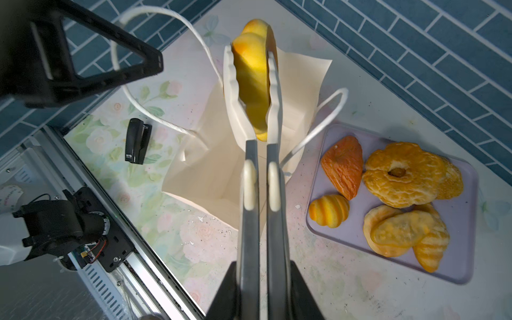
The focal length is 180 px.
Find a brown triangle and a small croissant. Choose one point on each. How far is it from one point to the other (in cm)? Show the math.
Brown triangle: at (343, 166), depth ≈ 41.6 cm
Small croissant: at (329, 211), depth ≈ 39.4 cm
Gap in the image plane ≈ 10.0 cm
Depth gap = 41.6 - 39.4 = 2.2 cm
Distance = √(gap in the image plane² + depth gap²) = √(10.0² + 2.2²) = 10.2 cm
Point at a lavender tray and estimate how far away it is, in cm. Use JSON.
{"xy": [456, 221], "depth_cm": 43.2}
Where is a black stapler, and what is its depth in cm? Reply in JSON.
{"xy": [137, 141], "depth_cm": 44.1}
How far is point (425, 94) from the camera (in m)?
0.469
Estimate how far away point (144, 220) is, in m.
0.438
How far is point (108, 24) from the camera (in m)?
0.111
